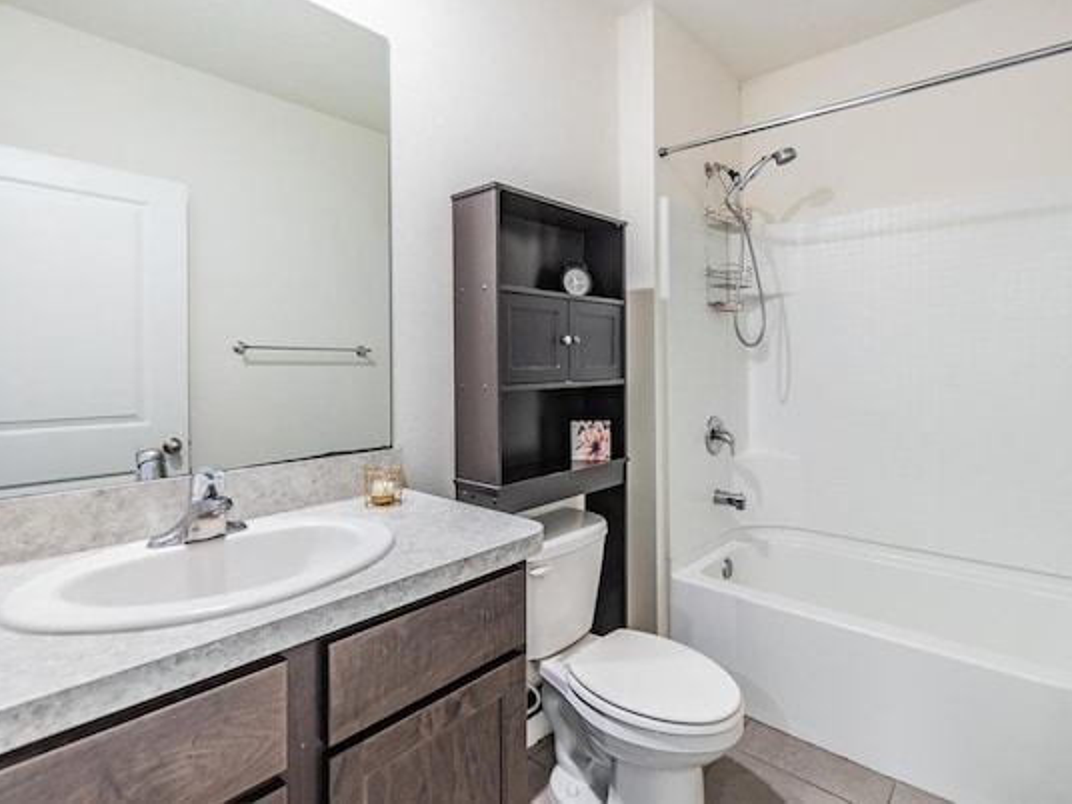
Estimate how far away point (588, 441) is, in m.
1.863
